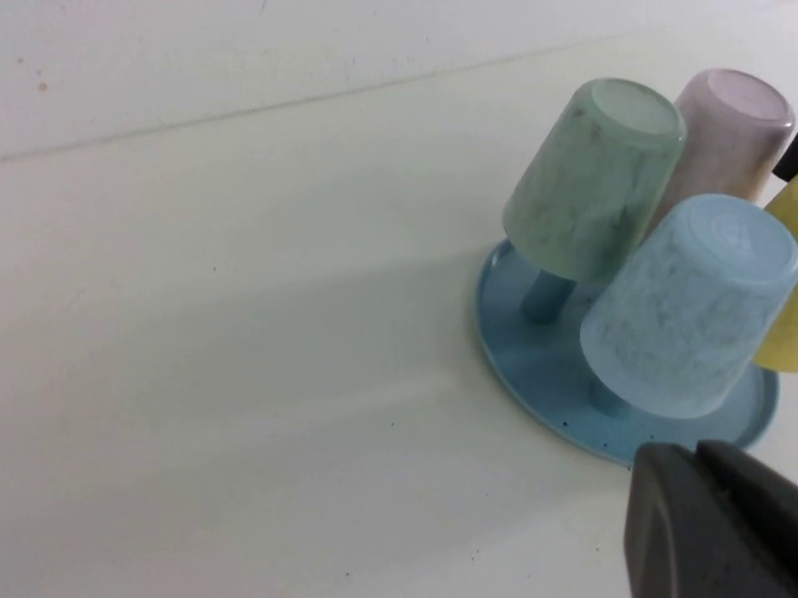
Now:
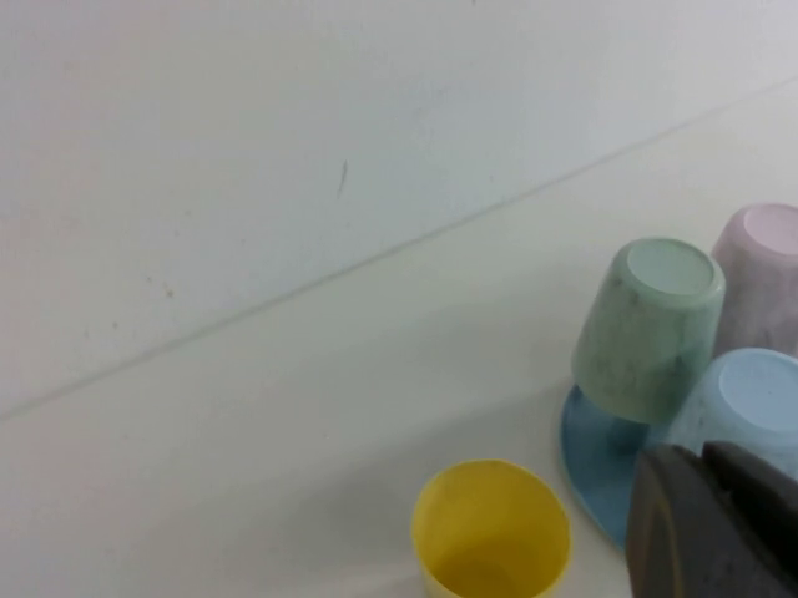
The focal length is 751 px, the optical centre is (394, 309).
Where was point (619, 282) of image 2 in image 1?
[580, 112]
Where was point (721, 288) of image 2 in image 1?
[682, 138]
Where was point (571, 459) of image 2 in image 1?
[485, 322]
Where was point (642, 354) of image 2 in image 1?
[589, 199]
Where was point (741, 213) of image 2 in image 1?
[705, 73]
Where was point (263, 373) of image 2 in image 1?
[149, 197]
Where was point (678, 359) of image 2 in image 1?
[624, 209]
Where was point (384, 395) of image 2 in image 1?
[289, 239]
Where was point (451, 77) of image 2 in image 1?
out of view
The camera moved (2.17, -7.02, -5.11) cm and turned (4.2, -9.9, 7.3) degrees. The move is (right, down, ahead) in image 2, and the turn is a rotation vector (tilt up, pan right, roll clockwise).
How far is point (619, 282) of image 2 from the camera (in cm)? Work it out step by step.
In image 1: (580, 112)
Lens distortion: small
Corrected for the turn = (580, 112) rotated by (-4.2, 9.9, -7.3) degrees = (695, 129)
Parallax in y = 129 - 282 = -153 px
Pixels from centre = 129 - 309 = -180 px
Depth = (focal length * move down - pixels from centre * move ahead) / parallax = (751 * (-7.02) - (-180) * (-5.11)) / (-153) = (-5272.02 - 919.8) / (-153) = -6191.82 / (-153) = 40.5 cm
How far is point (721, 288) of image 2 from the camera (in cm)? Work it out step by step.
In image 1: (682, 138)
Lens distortion: small
Corrected for the turn = (682, 138) rotated by (-4.2, 9.9, -7.3) degrees = (813, 137)
Parallax in y = 137 - 288 = -151 px
Pixels from centre = 137 - 309 = -172 px
Depth = (focal length * move down - pixels from centre * move ahead) / parallax = (751 * (-7.02) - (-172) * (-5.11)) / (-151) = (-5272.02 - 878.92) / (-151) = -6150.94 / (-151) = 40.7 cm
